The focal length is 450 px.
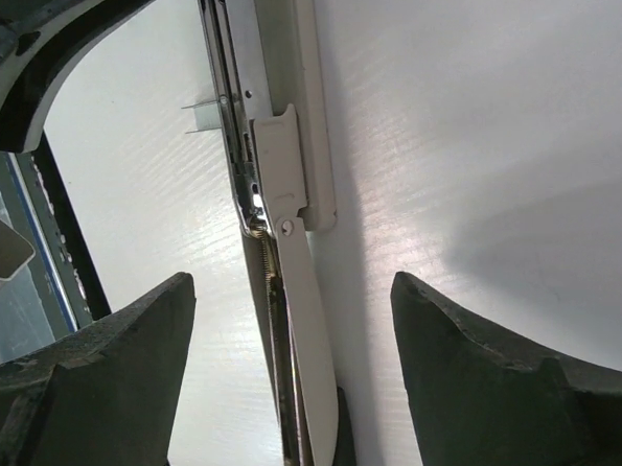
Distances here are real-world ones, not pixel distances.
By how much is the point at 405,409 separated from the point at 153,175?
0.618ft

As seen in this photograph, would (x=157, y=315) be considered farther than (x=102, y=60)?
No

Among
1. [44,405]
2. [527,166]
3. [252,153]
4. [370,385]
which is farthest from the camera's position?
[370,385]

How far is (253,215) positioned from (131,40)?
14.6 cm

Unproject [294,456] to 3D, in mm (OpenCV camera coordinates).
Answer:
(-8, 99, 199)

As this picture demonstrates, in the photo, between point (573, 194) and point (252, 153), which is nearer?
point (573, 194)

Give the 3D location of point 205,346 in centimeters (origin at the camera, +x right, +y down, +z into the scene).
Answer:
(-6.6, 7.1, 27.8)

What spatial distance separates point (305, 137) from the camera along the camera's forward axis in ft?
0.566

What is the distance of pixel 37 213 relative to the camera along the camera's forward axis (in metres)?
0.411

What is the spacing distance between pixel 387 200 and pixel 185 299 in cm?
7.9

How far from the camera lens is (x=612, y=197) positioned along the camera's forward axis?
12.0cm

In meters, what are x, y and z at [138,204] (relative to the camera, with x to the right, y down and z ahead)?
(-0.112, -0.019, 0.286)

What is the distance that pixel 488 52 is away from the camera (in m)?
0.130

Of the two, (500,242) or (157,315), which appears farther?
(500,242)

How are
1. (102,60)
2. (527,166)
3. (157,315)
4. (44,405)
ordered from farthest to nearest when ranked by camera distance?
1. (102,60)
2. (527,166)
3. (157,315)
4. (44,405)

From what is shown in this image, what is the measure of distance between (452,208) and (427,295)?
4.3 centimetres

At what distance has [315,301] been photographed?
0.184m

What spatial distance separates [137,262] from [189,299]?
18.8 centimetres

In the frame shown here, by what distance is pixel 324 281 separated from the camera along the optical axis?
19.7cm

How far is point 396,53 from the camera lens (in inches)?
5.84

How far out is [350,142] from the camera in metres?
0.169

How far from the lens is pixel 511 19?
0.407 feet
